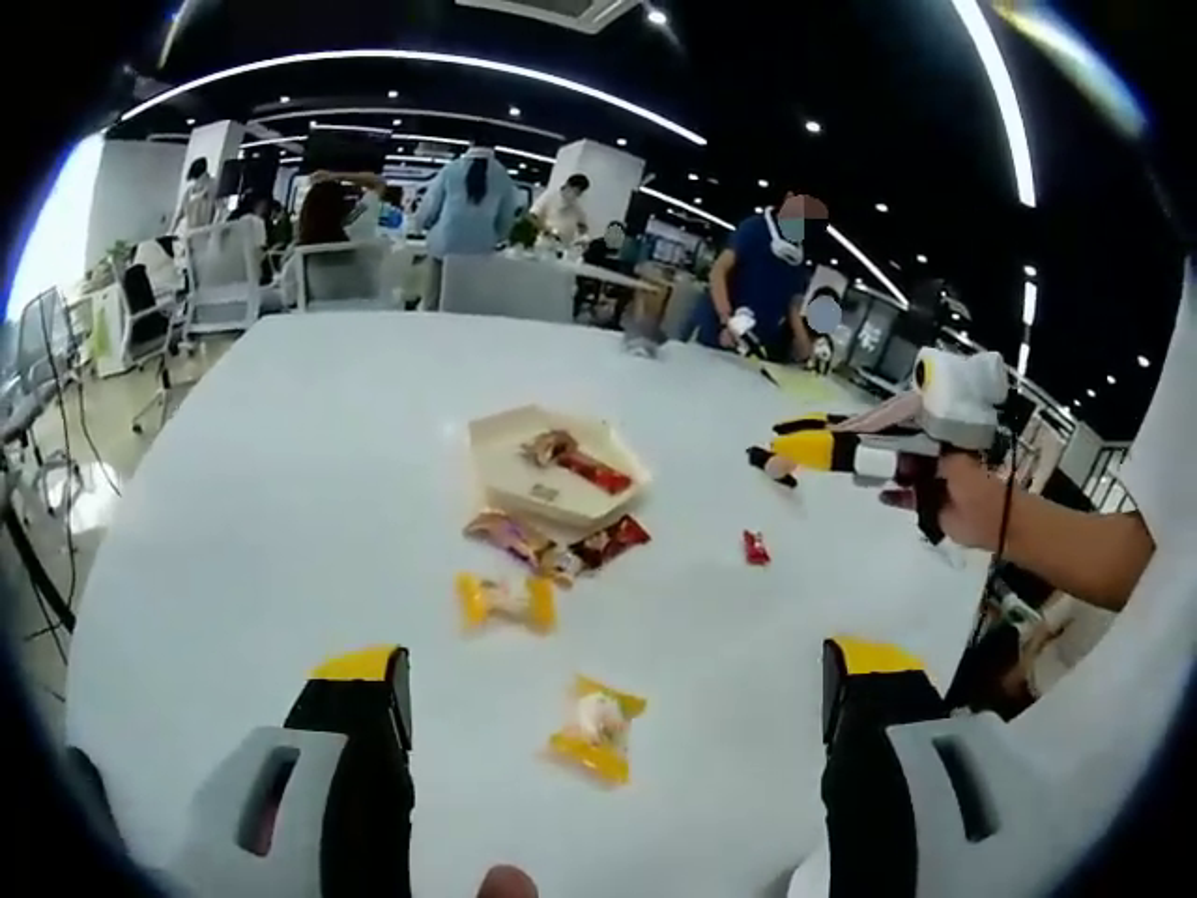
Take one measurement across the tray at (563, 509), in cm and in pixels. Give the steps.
Real size ≈ 20.0 cm
Opposite edges: (473, 447), (646, 487)
Size in the image = sqrt((646 - 473)^2 + (487 - 447)^2) = 178 px
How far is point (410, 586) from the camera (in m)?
0.274
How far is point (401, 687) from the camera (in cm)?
8.4
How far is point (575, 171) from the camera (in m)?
4.490
